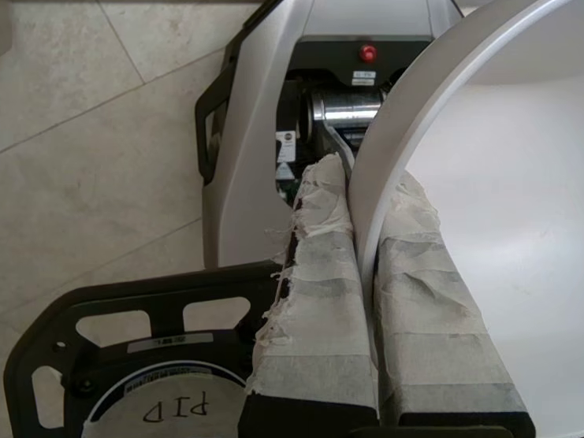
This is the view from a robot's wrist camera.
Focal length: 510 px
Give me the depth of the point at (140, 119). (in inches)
About 42.8 in.
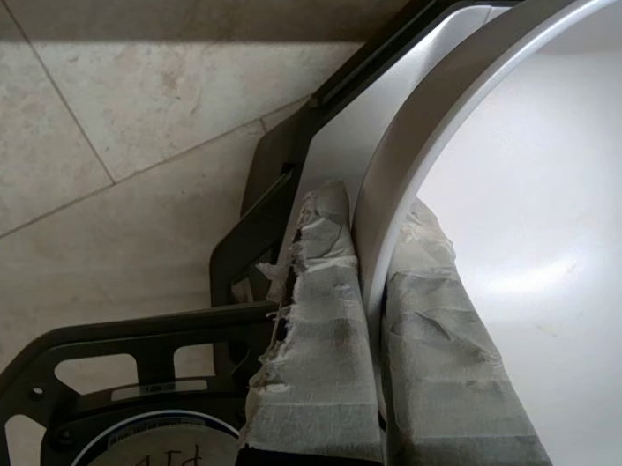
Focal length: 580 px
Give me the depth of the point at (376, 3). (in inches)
About 25.1 in.
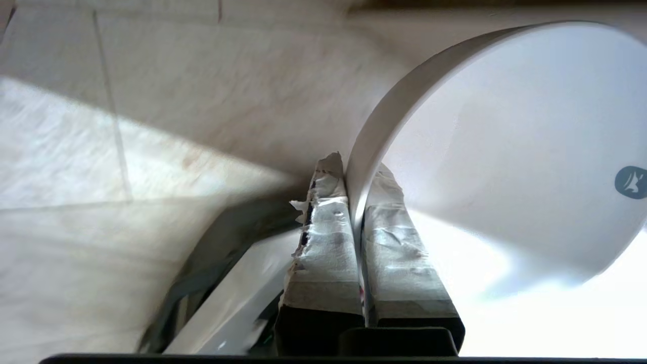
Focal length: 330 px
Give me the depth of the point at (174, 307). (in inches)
About 19.7 in.
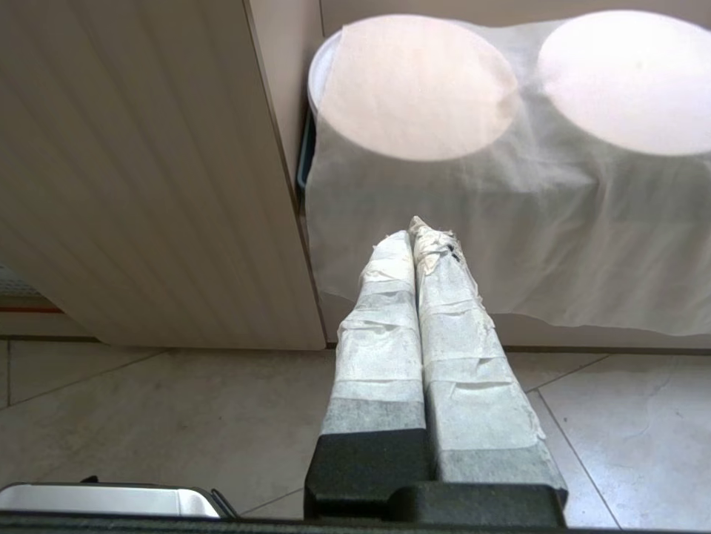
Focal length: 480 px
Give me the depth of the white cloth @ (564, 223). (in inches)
About 20.5 in.
